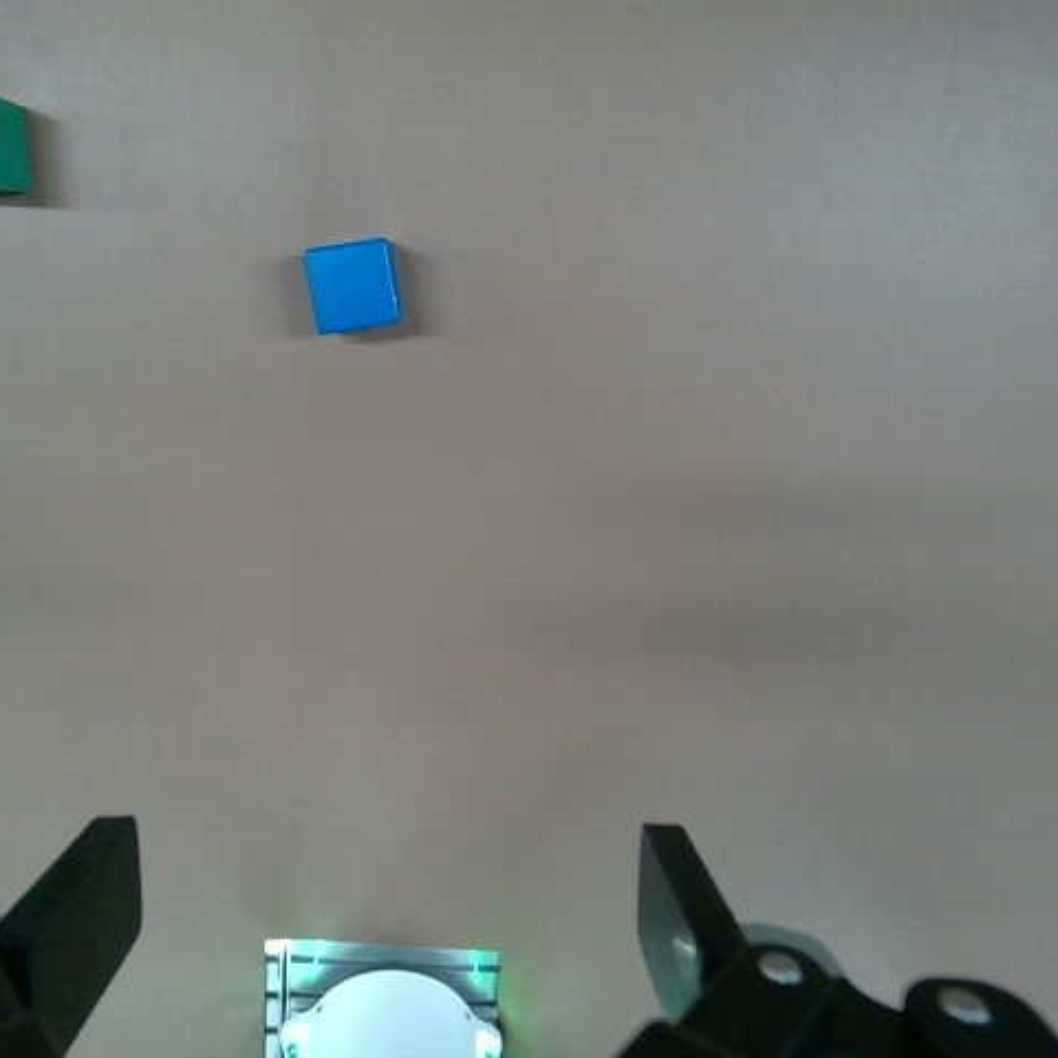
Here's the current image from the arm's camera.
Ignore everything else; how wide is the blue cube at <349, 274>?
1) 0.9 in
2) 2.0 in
2)

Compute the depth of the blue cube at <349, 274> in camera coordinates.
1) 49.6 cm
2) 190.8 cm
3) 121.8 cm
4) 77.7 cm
1)

